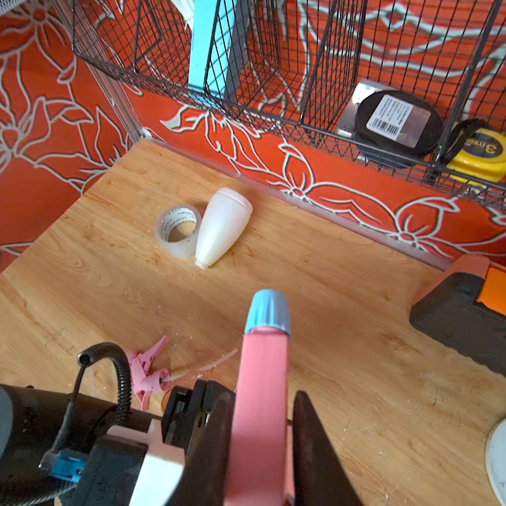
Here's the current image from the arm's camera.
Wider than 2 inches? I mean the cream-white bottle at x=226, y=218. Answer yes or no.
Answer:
yes
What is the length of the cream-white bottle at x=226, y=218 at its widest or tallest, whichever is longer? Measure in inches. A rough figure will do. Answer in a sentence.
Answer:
End to end, the cream-white bottle at x=226, y=218 spans about 6 inches.
